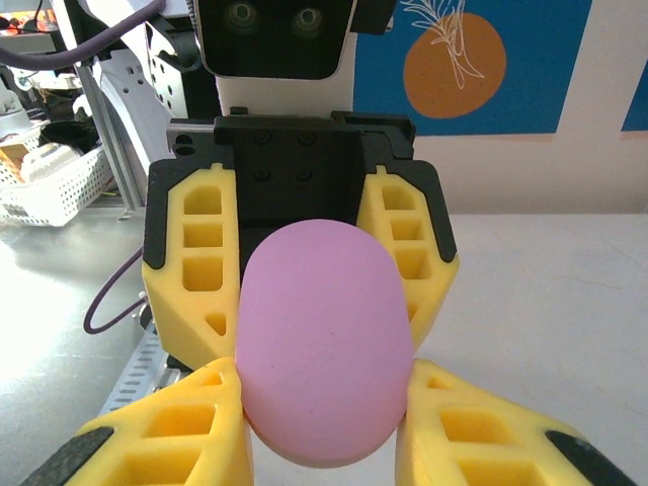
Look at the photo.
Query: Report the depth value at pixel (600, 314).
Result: 50.0 centimeters from the camera.
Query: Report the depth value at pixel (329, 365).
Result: 8.4 centimeters from the camera.
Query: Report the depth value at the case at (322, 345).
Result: 8.6 centimeters from the camera.
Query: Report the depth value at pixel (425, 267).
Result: 12.1 centimeters from the camera.
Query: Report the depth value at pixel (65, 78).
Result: 103.8 centimeters from the camera.
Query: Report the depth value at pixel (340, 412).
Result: 8.0 centimeters from the camera.
